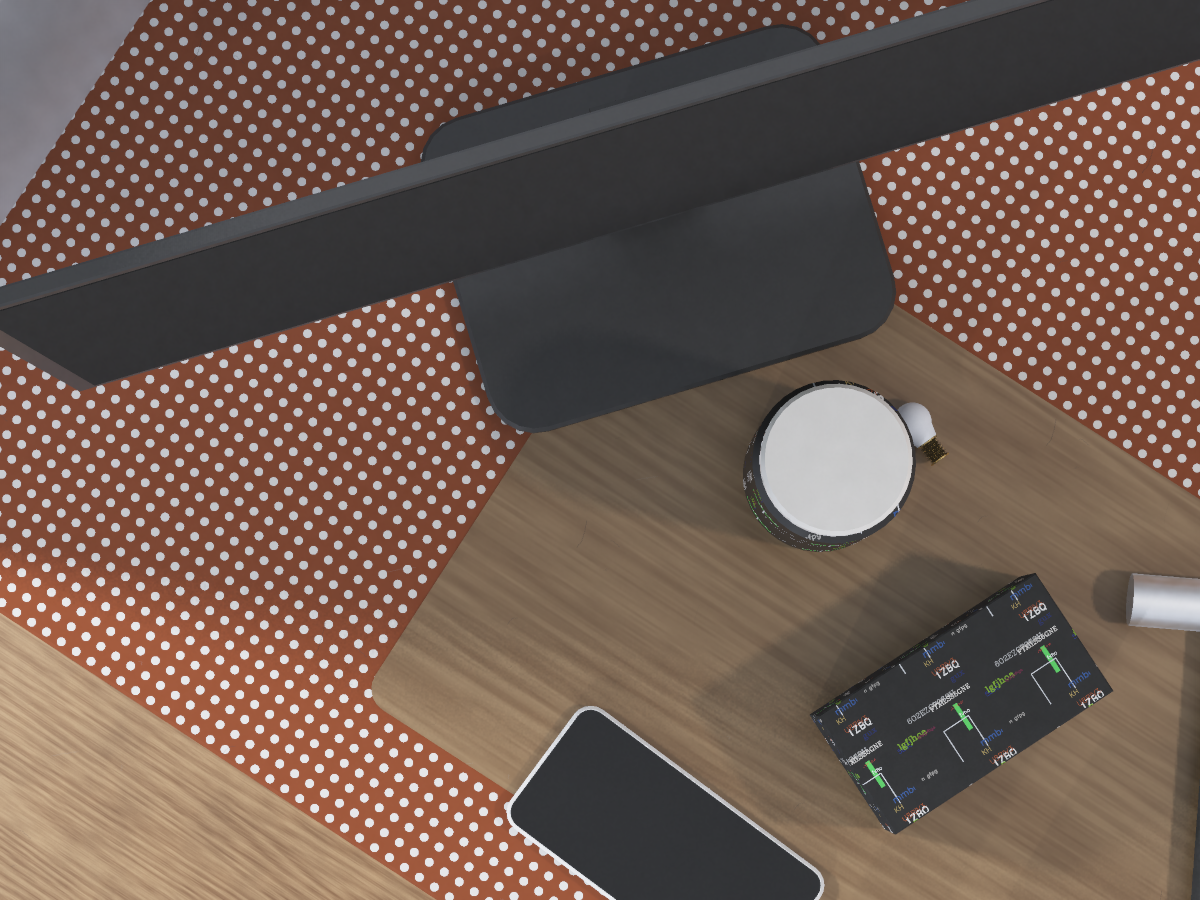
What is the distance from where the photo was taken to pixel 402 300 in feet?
6.538

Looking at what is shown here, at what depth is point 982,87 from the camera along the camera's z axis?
5.802 feet

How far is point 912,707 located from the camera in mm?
1905

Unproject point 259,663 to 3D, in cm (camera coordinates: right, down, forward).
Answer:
(-17.6, 11.1, 198.1)

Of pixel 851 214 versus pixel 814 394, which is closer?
pixel 814 394

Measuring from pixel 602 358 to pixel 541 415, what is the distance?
0.142ft

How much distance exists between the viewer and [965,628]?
1908 mm

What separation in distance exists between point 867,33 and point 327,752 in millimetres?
596

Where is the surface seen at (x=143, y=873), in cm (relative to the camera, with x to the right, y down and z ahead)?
(-32.5, 30.1, 272.1)

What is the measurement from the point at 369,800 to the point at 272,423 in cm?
20.2

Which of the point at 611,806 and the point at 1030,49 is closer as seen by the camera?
the point at 1030,49

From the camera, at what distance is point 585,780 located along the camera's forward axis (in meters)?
1.969

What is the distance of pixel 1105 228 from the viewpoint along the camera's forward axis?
6.546 feet

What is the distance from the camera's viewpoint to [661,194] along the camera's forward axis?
71.32 inches

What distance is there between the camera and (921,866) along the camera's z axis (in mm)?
1974

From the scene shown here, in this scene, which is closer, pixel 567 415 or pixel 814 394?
pixel 814 394

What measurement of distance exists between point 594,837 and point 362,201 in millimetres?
526
